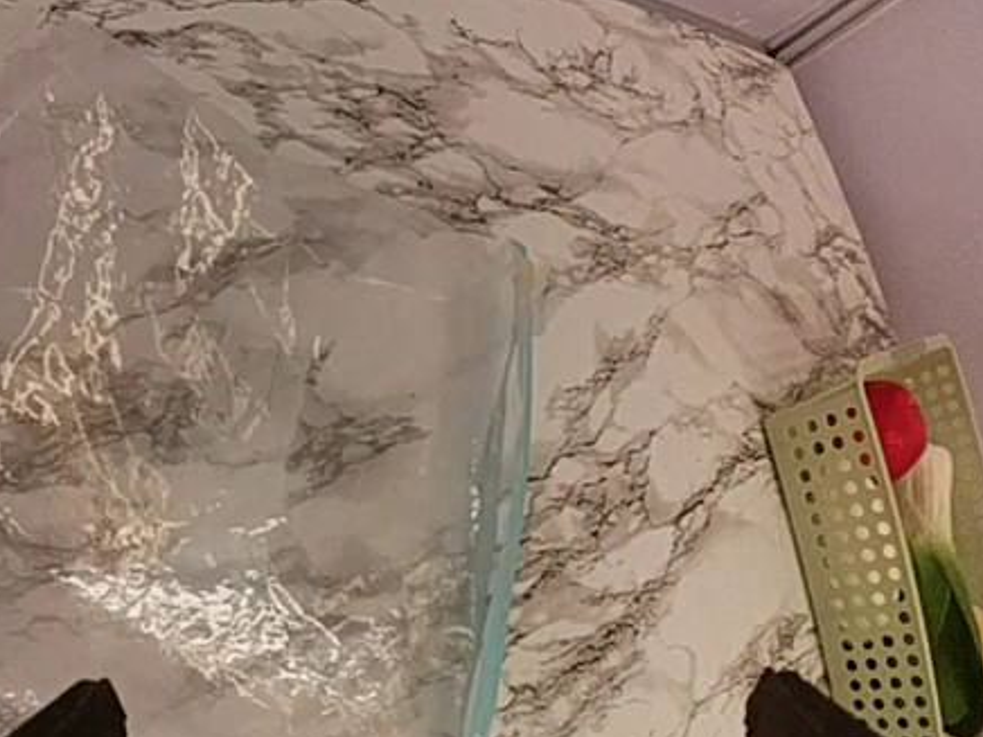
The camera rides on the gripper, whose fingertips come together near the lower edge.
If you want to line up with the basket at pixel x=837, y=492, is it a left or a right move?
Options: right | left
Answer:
right
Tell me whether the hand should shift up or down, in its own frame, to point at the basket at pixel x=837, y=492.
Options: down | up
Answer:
down
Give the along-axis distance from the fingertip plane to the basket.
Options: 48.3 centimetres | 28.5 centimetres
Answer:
28.5 centimetres
